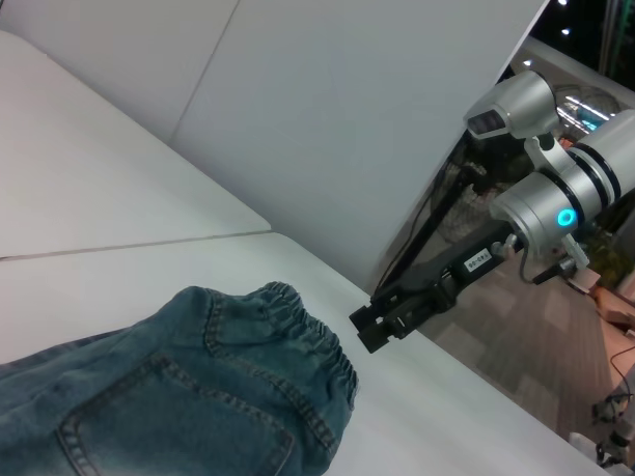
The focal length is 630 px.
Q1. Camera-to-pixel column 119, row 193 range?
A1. around 69.4cm

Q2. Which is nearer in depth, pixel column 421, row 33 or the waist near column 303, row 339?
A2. the waist near column 303, row 339

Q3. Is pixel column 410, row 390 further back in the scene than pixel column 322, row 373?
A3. yes

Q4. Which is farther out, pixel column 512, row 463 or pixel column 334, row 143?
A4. pixel column 334, row 143

